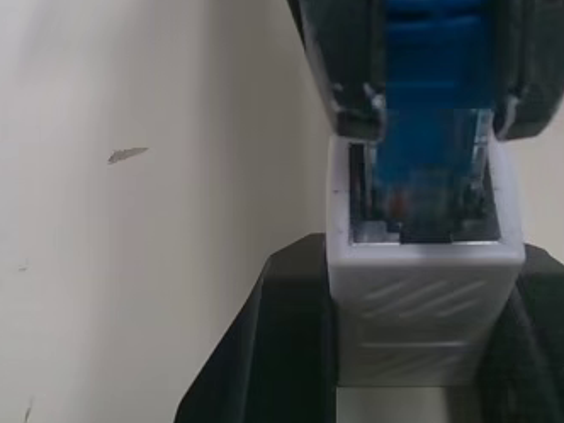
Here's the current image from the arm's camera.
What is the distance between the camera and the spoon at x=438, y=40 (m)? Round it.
not visible
Point to the white coupler.
x=420, y=277
